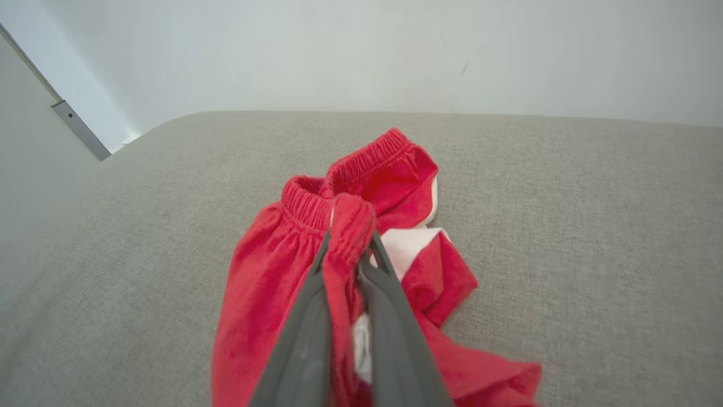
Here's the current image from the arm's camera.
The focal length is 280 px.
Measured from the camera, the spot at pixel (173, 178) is 315 millimeters away.
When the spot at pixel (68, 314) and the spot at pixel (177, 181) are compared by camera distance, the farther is the spot at pixel (177, 181).
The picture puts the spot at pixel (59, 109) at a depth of 819 millimeters.
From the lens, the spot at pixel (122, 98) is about 872 millimeters away.
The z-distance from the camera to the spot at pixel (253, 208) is 243 millimeters.
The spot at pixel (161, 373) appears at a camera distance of 160 millimeters.
